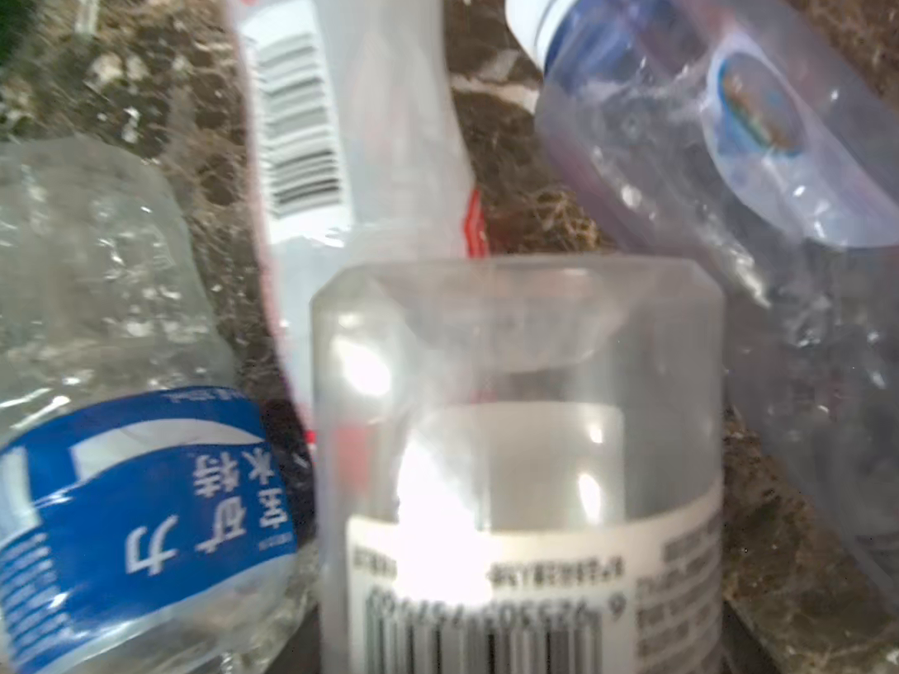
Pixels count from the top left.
After releasing the blue-capped bottle near (130, 508), which way in the camera image should the wrist move to get to the barcode label near (305, 195), right or left? -> right
Sweeping a sheet leftward across the whole view, which ends up covered first: the blue-capped bottle near (130, 508) or the labelled bottle near (548, 553)? -> the labelled bottle
By the rule that equal-sized things look smaller with distance, which of two equal-sized objects at these positions would seem smallest, the barcode label near (305, 195) or the labelled bottle near (548, 553)? -> the barcode label
If the barcode label near (305, 195) were spun around to face directly toward the labelled bottle near (548, 553), which side of the picture would it be facing, right or left? -> right
With a depth crop keeping only points closer than some threshold, which of the blue-capped bottle near (130, 508) or the labelled bottle near (548, 553) could be kept while the other is removed? -> the labelled bottle
